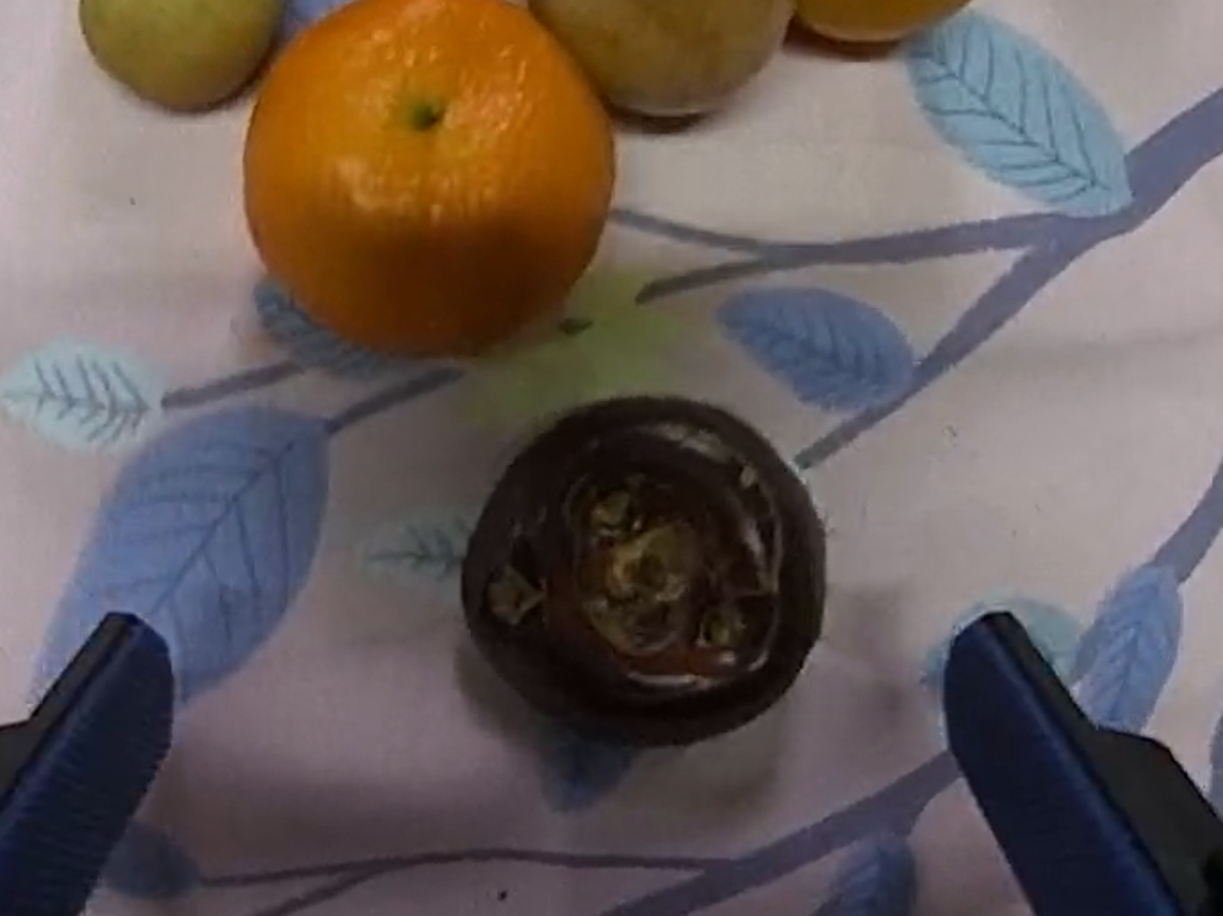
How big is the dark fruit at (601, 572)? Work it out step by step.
Actual size ≈ 4.2 cm
Opposite edges: (462, 572), (822, 572)
Size in pixels = 822 - 462 = 360 px
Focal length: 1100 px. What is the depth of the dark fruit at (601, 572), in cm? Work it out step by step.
Depth = focal length × actual size / size in pixels = 1100 × 4.2 / 360 = 12.8 cm
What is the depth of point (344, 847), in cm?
12.7
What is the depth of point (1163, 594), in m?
0.143
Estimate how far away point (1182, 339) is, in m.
0.153
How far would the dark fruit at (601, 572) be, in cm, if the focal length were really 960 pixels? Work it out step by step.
Depth = focal length × actual size / size in pixels = 960 × 4.2 / 360 = 11.2 cm
